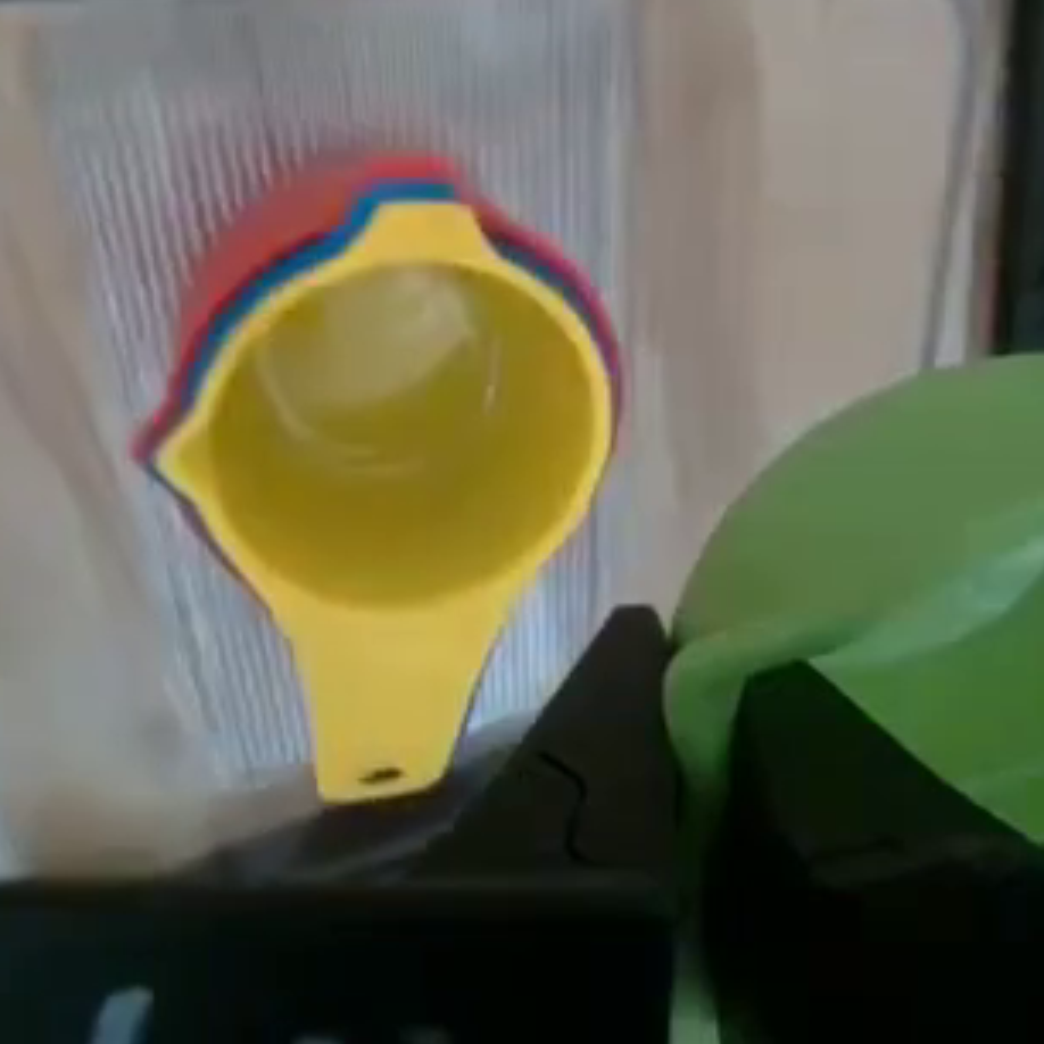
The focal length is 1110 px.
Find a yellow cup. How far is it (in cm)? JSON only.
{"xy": [380, 452], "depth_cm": 24.5}
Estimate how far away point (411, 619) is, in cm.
22.1
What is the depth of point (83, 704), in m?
0.285
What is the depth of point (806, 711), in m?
0.081
